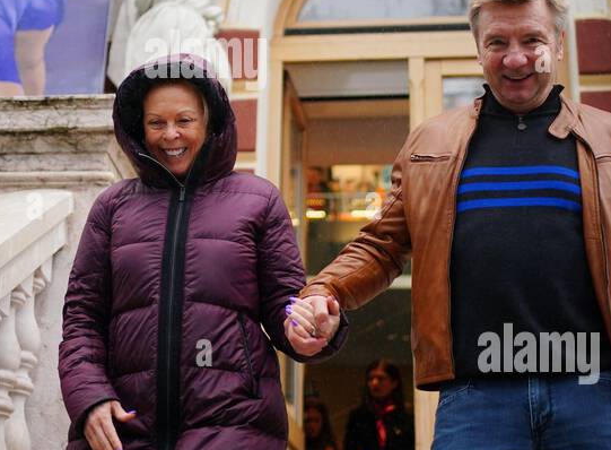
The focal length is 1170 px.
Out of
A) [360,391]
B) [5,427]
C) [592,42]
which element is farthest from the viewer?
[360,391]

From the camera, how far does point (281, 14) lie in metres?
8.47

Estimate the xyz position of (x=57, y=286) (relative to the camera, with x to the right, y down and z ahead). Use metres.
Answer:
(-0.96, 0.24, 4.48)

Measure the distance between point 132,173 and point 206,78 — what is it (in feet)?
5.97

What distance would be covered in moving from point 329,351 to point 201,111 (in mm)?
757

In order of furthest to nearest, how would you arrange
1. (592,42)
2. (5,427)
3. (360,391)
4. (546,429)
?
1. (360,391)
2. (592,42)
3. (5,427)
4. (546,429)

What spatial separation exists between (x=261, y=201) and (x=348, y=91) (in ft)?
17.5

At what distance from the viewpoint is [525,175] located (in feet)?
10.0

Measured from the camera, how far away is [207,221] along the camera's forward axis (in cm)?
317

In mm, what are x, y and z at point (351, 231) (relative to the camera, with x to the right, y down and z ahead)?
(373, 45, 9694)

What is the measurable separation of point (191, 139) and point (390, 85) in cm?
529

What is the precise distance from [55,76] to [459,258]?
4912 mm

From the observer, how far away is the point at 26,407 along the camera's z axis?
436 cm

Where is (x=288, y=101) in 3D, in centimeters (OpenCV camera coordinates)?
(-12, -89, 844)

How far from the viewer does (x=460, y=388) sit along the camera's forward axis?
2939 mm

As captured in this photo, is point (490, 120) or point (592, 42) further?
point (592, 42)

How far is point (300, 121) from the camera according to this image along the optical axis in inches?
340

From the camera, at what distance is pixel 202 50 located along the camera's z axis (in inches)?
283

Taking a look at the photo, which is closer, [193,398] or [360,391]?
[193,398]

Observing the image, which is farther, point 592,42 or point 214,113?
point 592,42

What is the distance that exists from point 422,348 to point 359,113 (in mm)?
5711

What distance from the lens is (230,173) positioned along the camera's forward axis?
338 centimetres

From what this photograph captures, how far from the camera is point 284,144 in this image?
8.20 m
